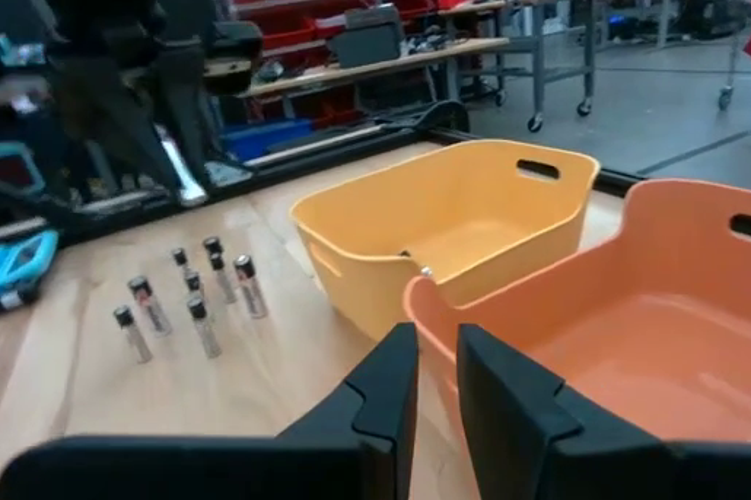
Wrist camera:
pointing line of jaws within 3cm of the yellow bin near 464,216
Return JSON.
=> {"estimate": false}
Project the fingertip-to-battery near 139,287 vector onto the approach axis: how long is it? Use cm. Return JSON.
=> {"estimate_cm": 22.0}
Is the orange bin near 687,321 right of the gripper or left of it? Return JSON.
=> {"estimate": "right"}
